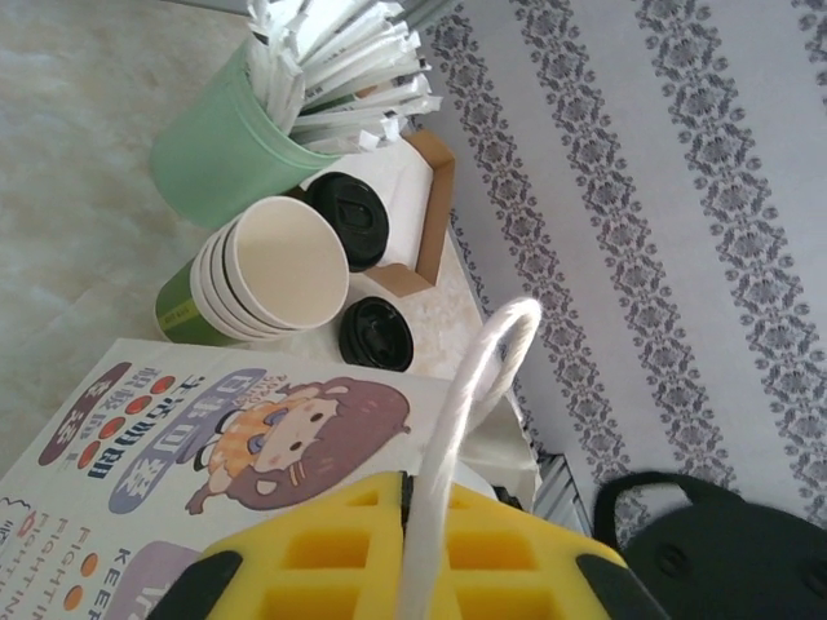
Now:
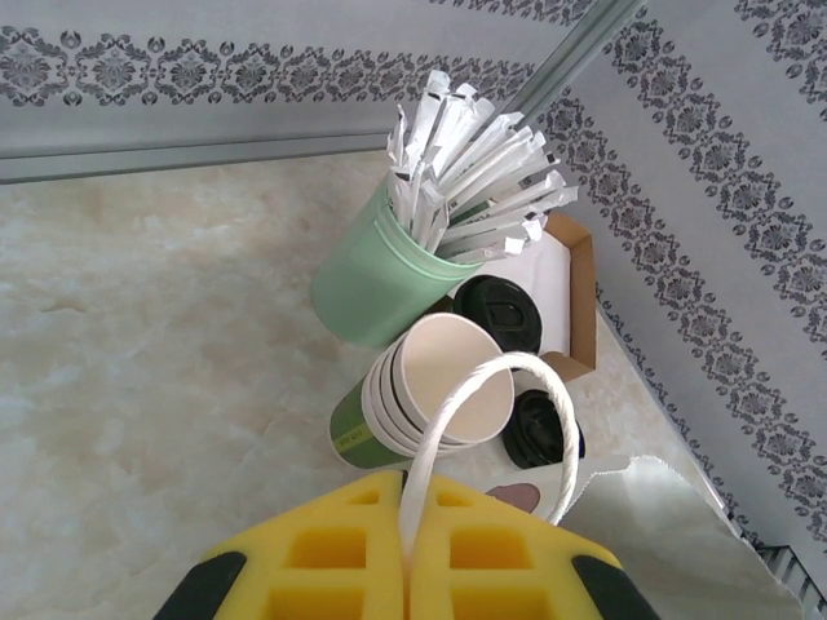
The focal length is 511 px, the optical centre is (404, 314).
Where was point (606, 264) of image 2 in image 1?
[465, 192]
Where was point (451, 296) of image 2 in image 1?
[303, 188]
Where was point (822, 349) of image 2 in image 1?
[620, 296]
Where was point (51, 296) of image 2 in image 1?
out of view
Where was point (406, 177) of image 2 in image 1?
[264, 40]
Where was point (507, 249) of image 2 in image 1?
[361, 143]
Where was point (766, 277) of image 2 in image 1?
[593, 227]
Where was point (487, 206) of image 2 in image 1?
[353, 99]
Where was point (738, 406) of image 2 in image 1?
[550, 337]
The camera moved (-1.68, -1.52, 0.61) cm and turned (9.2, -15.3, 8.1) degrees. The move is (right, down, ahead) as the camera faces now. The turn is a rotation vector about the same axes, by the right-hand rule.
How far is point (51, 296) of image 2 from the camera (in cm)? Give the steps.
Match in image 1: out of view, so can't triangulate
Depth by eye ≈ 37.5 cm
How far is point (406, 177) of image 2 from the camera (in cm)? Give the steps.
Match in image 1: (264, 40)
Lens distortion: small
With the camera's turn undone = (264, 40) rotated by (-9.2, 15.3, -8.1) degrees = (380, 158)
Disparity in x = 380 - 406 = -26 px
Pixels from centre = 380 - 404 = -24 px
Depth = (focal length × move right - pixels from centre × move ahead) / disparity = (511 × (-1.68) - (-24) × 0.61) / (-26) = (-858.48 - (-14.64)) / (-26) = -843.84 / (-26) = 32.5 cm
